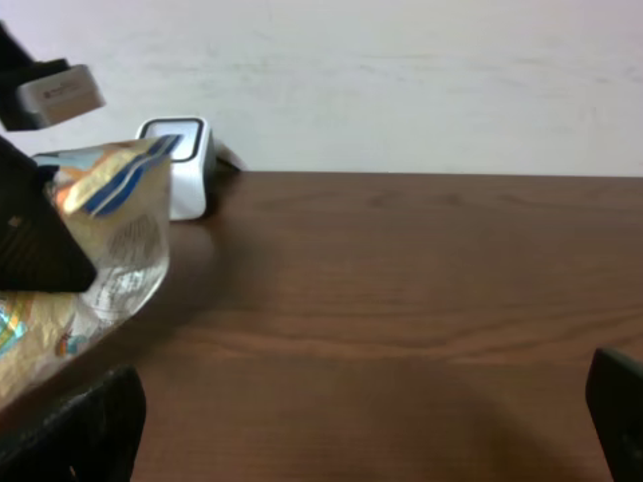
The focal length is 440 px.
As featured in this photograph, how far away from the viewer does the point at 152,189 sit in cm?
28.1

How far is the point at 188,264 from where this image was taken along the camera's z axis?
17.18 inches

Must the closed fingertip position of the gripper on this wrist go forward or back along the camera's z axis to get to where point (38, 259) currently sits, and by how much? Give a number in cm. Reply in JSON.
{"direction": "forward", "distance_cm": 13.6}

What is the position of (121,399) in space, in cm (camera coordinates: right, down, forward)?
(-3.9, 3.1, 8.8)

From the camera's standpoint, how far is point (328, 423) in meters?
0.28

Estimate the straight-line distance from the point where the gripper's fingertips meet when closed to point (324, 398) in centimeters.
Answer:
21.1

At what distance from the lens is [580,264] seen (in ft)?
1.33

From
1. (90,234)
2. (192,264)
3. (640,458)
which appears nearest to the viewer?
(640,458)

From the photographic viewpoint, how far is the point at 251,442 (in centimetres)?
26.9

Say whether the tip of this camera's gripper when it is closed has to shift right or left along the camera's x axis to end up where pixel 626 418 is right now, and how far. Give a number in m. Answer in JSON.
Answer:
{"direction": "right", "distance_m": 0.050}

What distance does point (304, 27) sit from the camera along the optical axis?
0.52m

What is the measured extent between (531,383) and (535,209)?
275mm

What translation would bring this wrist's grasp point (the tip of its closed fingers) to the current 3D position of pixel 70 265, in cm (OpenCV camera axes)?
(-14.4, -2.1, 15.3)

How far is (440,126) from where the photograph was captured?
0.56 meters

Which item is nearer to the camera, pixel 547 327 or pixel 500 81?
pixel 547 327

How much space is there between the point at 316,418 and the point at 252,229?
0.26 metres

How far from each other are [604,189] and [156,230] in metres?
0.55

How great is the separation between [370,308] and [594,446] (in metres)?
0.18

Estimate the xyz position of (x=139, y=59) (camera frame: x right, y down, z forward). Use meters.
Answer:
(-0.227, -0.228, 0.563)

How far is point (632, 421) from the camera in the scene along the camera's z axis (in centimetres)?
7.6

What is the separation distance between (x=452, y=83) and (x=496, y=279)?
270mm

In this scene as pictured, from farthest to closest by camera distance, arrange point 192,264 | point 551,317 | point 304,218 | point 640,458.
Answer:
1. point 304,218
2. point 192,264
3. point 551,317
4. point 640,458

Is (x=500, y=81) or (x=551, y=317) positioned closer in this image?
(x=551, y=317)

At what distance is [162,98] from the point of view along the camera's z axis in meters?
0.59

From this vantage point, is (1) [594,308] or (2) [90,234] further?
(1) [594,308]

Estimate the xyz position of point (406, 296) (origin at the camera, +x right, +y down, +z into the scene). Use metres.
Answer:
(0.075, 0.049, 0.379)

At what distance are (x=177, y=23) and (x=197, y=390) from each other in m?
0.44
